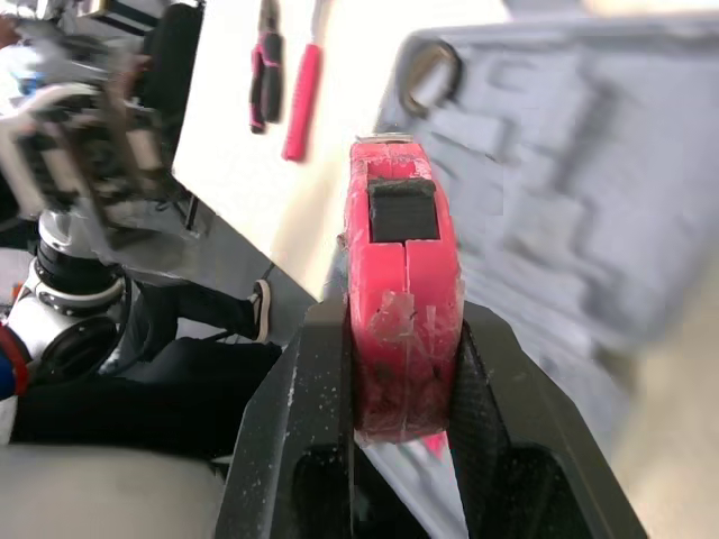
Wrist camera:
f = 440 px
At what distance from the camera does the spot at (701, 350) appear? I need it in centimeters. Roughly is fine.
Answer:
about 15 centimeters
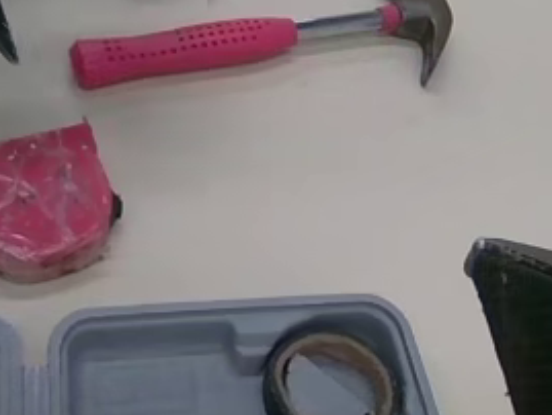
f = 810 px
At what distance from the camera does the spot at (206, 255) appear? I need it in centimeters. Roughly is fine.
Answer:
about 30 centimeters
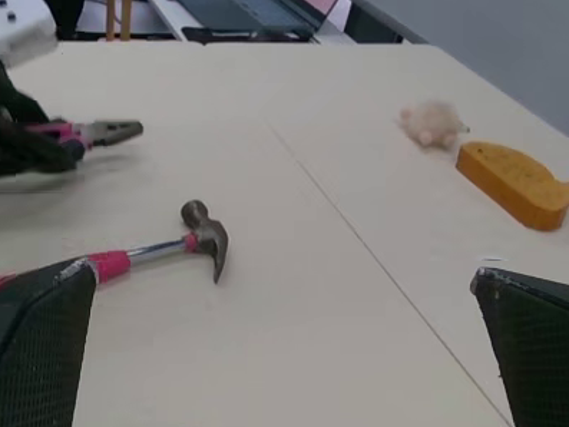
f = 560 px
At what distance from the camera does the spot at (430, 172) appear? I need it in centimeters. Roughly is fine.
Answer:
about 58 centimeters
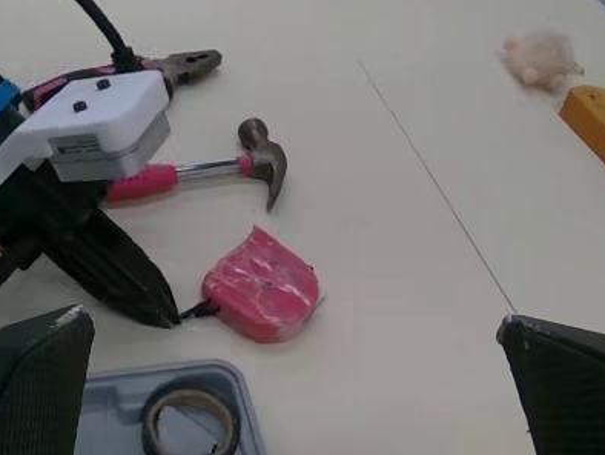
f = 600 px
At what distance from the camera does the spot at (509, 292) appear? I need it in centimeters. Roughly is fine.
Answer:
about 39 centimeters
